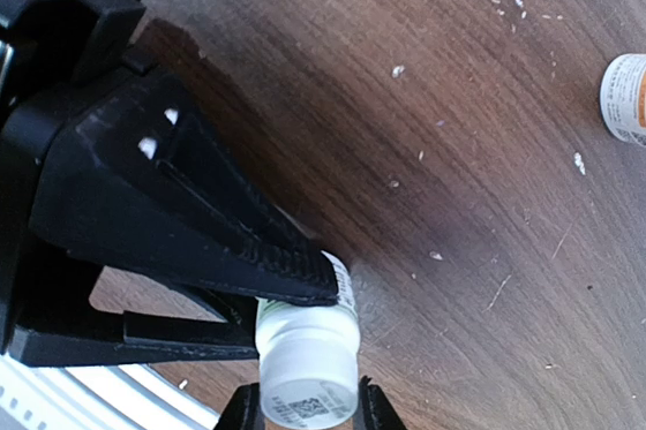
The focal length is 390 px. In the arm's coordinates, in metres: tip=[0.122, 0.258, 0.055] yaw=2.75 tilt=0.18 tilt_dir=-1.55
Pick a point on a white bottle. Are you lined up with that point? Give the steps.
White bottle: pixel (306, 345)
Where the gripper would land: (309, 403)
Offset right in the image ≈ 0.000 m
Offset up in the image ≈ 0.018 m
Image right, in the arm's axes = (cos(yaw), sin(yaw)) = (cos(2.75), sin(2.75)) = (-0.924, 0.382)
Image up, in the arm's axes = (-sin(yaw), cos(yaw)) = (-0.382, -0.924)
Move = offset right × image right + offset up × image up = 0.000 × (-0.924, 0.382) + 0.018 × (-0.382, -0.924) = (-0.007, -0.017) m
Target = tip + move = (0.122, 0.258) + (-0.007, -0.017) = (0.115, 0.241) m
Distance to move = √((-0.007)² + (-0.017)²) = 0.018 m
Lined up (within 0.02 m)? 0.018 < 0.02, so yes
